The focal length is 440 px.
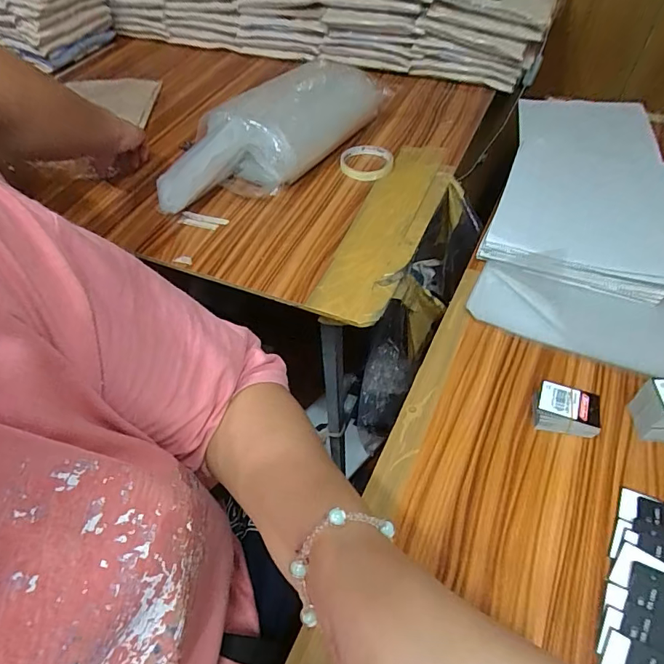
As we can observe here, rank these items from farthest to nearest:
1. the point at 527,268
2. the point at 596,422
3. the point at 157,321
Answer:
the point at 527,268, the point at 596,422, the point at 157,321

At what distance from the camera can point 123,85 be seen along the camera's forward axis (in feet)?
2.965

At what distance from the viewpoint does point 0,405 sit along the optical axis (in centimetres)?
16.2

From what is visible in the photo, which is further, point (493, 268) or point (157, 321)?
point (493, 268)

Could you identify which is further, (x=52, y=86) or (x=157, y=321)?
(x=52, y=86)

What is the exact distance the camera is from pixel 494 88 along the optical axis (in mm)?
922

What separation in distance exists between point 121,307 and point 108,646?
0.163 metres

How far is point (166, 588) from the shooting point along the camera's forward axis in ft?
0.699

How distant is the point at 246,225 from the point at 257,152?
112 mm

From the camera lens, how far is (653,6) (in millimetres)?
1031

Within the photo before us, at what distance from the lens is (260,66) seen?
1.108 m

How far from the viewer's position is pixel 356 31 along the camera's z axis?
38.54 inches

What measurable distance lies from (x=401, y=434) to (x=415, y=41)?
0.860 metres

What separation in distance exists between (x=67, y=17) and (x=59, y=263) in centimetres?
114.7

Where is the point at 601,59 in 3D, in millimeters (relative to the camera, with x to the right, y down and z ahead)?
(639, -641, 1159)

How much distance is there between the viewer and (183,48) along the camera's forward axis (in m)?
1.158

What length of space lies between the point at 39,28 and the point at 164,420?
43.70 inches

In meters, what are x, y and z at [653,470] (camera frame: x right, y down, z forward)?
(0.288, 0.127, 0.404)

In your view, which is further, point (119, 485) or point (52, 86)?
point (52, 86)

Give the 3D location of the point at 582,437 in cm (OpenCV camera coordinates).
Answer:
(23.5, 10.2, 42.4)

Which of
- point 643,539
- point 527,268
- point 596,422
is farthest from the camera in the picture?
point 527,268

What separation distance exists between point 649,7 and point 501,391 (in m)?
1.056

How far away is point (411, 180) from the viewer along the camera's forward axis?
0.724 meters
